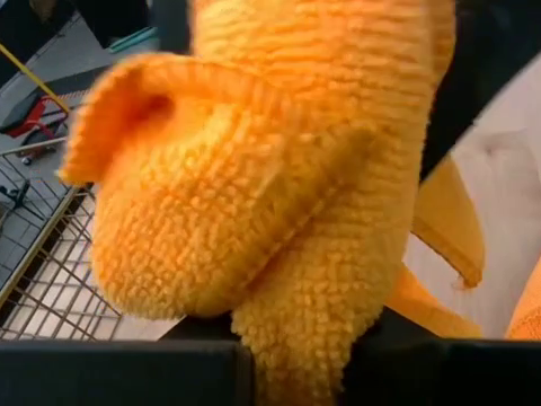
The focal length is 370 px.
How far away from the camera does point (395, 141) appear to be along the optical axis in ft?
0.194

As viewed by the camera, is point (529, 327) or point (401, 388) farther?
point (529, 327)

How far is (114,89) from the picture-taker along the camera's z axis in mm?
59

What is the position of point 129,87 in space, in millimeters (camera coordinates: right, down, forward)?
(-23, -19, 58)

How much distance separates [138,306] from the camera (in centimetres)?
6.4

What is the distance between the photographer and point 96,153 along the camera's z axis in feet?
0.204

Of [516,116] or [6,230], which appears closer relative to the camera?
[516,116]

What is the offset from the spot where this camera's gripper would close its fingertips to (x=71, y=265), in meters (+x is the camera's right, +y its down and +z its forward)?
(-0.231, 0.052, 0.293)

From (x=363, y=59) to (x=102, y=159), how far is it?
0.046 m

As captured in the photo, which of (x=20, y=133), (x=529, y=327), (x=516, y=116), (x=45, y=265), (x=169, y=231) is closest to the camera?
(x=169, y=231)

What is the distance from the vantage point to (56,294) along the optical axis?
0.376 metres

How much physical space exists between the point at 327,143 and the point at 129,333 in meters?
0.316

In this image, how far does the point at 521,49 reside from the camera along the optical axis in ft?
0.237

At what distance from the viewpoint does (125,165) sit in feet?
0.201

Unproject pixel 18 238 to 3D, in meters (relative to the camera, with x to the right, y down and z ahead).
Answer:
(-1.647, 0.232, 2.249)

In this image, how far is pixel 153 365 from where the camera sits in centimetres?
3.4

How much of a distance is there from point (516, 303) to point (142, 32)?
15.500ft

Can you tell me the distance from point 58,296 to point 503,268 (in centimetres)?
40.4

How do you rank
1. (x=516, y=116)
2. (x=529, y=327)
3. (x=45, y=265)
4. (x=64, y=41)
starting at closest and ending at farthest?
(x=529, y=327), (x=516, y=116), (x=45, y=265), (x=64, y=41)

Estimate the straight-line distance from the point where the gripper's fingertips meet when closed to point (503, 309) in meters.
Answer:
0.183

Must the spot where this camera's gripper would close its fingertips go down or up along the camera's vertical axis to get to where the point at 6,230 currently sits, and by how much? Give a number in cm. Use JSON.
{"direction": "down", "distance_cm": 17.1}

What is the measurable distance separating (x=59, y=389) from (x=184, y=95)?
44mm

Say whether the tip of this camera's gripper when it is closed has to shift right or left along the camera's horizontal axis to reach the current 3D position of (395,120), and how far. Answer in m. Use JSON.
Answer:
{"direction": "right", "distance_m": 0.018}

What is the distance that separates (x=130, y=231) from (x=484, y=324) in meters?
0.231

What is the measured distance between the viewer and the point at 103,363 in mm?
34

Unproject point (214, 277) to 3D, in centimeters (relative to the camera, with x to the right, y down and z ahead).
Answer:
(-0.9, 1.2, 5.9)

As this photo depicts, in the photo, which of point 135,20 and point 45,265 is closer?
point 45,265
